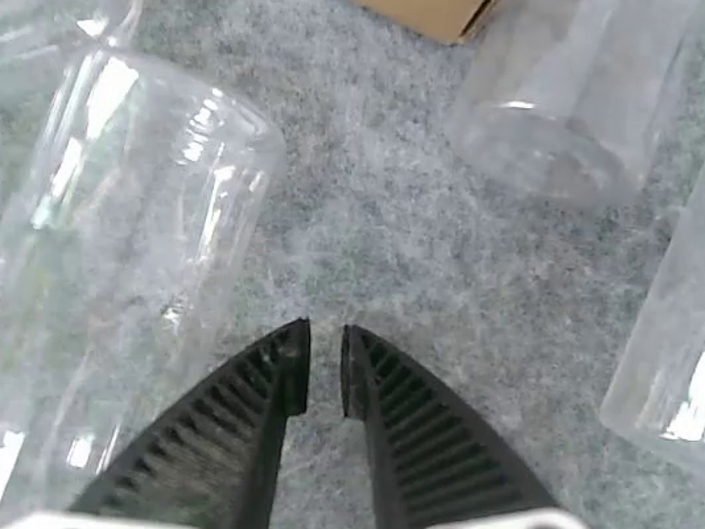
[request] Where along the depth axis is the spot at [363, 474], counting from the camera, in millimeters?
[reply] approximately 145 millimeters
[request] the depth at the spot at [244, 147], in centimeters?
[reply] approximately 14.9 centimeters
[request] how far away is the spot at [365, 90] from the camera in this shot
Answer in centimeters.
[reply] approximately 15.2 centimeters
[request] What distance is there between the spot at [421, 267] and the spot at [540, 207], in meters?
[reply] approximately 0.035 meters
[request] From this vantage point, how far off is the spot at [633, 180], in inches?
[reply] approximately 6.0 inches
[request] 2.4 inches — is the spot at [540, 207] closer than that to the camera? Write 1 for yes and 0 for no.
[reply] 0
